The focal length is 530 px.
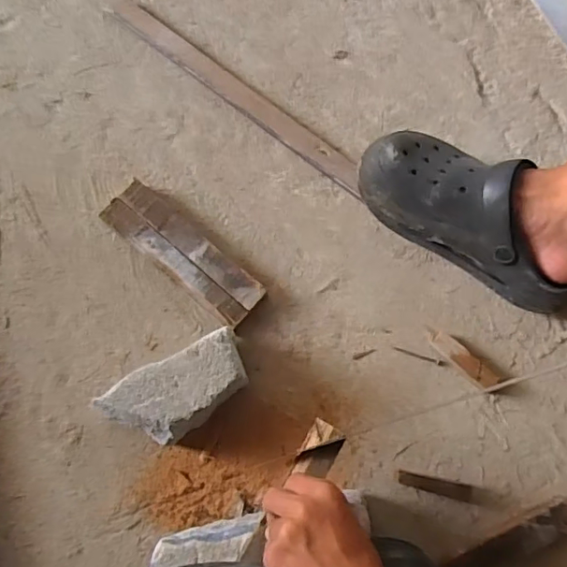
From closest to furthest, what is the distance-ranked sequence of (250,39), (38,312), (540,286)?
(540,286) < (38,312) < (250,39)

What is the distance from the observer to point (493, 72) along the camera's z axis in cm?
67.0

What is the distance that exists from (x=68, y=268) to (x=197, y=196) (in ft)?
0.561

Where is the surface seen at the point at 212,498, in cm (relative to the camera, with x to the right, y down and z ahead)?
(-7.4, 22.6, 55.6)

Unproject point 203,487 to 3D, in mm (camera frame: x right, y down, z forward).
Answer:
(-85, 215, 559)

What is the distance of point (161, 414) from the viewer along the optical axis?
1.675ft

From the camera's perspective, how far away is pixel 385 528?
544 mm

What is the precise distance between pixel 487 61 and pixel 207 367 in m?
0.521

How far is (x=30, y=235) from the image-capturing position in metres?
0.619

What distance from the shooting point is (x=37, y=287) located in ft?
1.993

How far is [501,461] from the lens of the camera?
57.0 cm

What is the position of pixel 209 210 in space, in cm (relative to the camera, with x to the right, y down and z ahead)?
(-8.9, -8.7, 63.0)

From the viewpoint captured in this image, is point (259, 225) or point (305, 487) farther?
point (259, 225)

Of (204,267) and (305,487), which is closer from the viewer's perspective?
(305,487)

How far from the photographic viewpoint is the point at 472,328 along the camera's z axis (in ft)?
1.959

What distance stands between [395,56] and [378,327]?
35.2 cm

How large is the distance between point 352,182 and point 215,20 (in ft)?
0.932

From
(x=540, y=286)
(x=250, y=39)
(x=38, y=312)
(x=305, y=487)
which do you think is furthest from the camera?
(x=250, y=39)

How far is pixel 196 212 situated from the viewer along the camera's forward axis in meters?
0.627

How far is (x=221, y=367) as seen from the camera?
523 millimetres

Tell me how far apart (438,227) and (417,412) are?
200 millimetres

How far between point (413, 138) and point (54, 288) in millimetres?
437
